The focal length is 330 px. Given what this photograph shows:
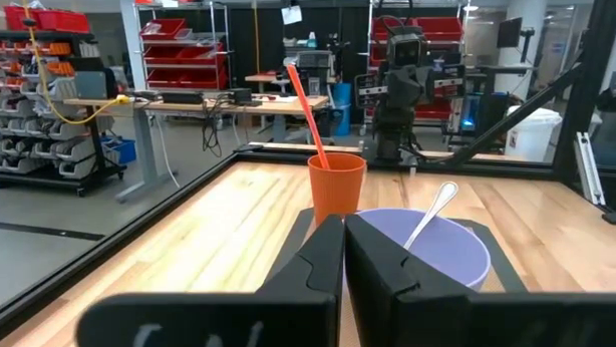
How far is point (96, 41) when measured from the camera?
265.4 centimetres

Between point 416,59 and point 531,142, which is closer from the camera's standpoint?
point 416,59

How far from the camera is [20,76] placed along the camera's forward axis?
255.3cm

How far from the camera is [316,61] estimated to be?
3.459m

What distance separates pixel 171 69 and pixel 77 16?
8.165 ft

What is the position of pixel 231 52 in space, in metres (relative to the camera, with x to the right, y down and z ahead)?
(-1.152, -1.818, 4.903)

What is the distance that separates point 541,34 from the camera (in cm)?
359.6

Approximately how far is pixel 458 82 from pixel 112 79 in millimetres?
2592

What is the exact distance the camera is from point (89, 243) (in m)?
2.086

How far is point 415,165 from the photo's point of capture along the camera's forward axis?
28.41 inches

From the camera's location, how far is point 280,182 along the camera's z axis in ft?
2.225

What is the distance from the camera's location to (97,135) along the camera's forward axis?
2850mm

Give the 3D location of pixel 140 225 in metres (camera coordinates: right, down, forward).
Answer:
(-0.246, 0.076, 0.481)

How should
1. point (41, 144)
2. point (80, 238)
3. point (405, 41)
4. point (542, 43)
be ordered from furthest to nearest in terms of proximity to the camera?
point (542, 43)
point (41, 144)
point (80, 238)
point (405, 41)

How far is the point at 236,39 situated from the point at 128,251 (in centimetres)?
495.6

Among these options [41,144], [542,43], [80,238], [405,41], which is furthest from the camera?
[542,43]

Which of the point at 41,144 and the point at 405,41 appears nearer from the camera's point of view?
the point at 405,41

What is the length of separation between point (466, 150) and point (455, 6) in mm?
4106

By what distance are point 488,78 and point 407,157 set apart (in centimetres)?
333.6

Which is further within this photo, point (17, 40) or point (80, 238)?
point (17, 40)

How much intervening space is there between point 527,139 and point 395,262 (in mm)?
2645

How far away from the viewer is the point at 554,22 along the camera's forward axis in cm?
354.6

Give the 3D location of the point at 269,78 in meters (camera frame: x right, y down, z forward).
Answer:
(-0.537, -1.322, 4.547)
